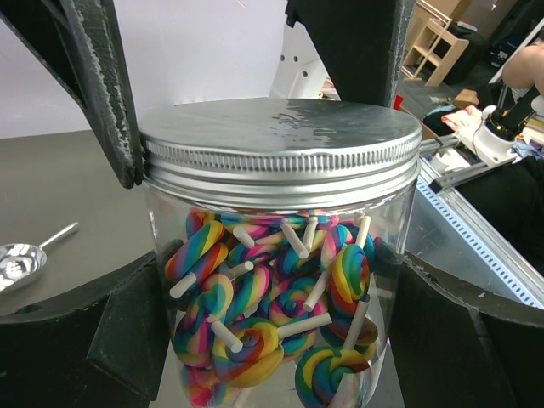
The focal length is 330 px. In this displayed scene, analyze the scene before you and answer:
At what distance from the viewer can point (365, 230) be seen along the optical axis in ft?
0.264

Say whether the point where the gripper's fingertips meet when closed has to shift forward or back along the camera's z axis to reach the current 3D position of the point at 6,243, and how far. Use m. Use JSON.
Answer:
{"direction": "forward", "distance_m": 0.302}

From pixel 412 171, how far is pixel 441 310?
3.6cm

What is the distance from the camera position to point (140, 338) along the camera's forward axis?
0.327ft

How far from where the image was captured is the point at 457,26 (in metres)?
3.500

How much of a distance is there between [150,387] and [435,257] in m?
0.696

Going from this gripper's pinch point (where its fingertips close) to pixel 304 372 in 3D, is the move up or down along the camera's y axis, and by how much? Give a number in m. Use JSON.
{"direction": "down", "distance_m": 0.027}

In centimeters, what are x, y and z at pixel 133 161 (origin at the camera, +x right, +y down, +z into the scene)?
(-3.5, -1.0, 8.1)

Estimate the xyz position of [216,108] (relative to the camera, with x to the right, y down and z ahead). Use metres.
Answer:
(-0.021, -0.033, 0.116)

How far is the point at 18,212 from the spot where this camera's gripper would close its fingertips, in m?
0.508

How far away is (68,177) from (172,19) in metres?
0.334

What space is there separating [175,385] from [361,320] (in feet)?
1.311

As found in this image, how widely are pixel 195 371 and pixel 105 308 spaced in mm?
34

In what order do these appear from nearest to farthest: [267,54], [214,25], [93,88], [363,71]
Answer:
[93,88] → [363,71] → [214,25] → [267,54]

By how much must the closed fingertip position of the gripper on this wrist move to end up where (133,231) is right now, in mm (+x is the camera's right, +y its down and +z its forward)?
(-226, 24, 373)

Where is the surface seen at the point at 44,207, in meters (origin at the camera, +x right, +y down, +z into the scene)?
(-0.353, 0.005, 0.501)

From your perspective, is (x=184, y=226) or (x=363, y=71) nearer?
(x=184, y=226)

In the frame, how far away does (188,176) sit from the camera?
0.072 metres

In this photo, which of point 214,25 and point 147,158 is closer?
point 147,158

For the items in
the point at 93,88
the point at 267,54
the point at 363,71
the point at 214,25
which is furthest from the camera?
the point at 267,54

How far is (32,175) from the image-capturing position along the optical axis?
52.9 cm

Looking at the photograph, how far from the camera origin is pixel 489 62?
3.894 metres

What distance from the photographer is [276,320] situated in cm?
8.5

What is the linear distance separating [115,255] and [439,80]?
13.076ft

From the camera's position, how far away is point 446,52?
3508 mm

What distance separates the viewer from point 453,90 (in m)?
3.648

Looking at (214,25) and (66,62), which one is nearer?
(66,62)
